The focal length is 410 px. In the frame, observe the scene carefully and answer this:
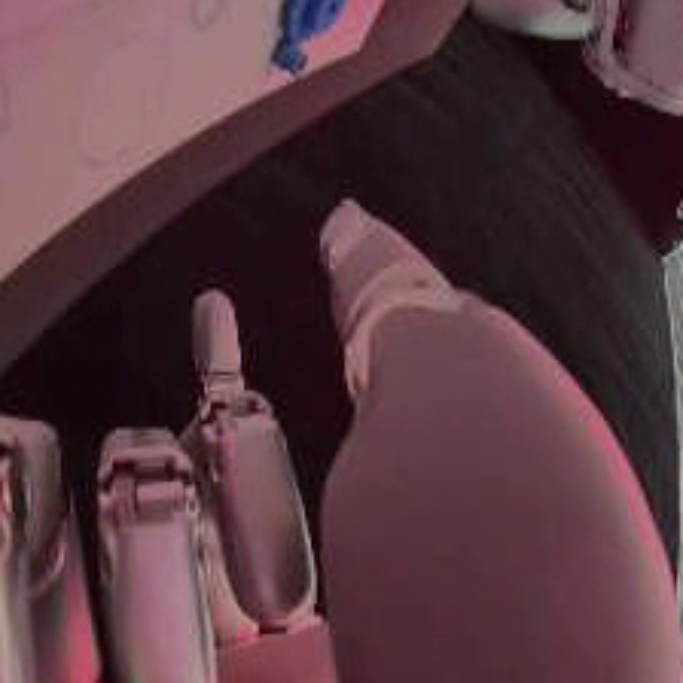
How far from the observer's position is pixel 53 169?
164 millimetres

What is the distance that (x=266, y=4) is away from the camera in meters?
0.228

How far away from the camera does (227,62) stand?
238 millimetres

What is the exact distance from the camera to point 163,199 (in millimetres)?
302

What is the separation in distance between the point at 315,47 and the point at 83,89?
231 mm

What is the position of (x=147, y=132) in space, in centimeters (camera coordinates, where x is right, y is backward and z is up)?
(-11.3, -21.7, 10.1)

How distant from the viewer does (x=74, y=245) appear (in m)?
0.230

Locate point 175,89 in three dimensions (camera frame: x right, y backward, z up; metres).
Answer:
(-0.095, -0.212, 0.119)

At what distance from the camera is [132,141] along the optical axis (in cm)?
20.9

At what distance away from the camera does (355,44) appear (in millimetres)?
399

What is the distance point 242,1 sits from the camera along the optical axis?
0.207 m

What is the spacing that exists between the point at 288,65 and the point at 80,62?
0.172 meters

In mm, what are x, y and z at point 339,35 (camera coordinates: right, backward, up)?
(0, -352, 233)

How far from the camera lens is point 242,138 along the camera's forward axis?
0.352 metres
